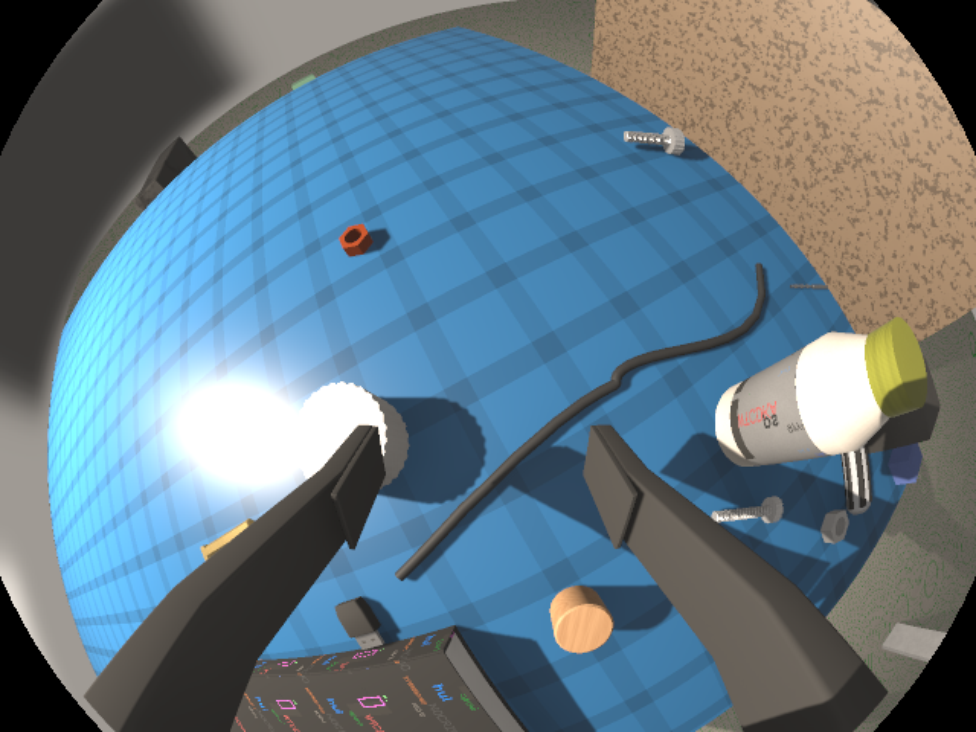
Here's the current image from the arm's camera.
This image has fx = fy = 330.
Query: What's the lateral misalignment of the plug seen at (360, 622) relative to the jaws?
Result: Left by 6.2cm
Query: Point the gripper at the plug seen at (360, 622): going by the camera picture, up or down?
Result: Down
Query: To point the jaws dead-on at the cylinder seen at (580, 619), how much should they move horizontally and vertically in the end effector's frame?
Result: Right by 3.8cm; down by 6.3cm
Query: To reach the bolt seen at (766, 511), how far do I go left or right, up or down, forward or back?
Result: Right by 14.5cm; down by 4.3cm; back by 1.3cm
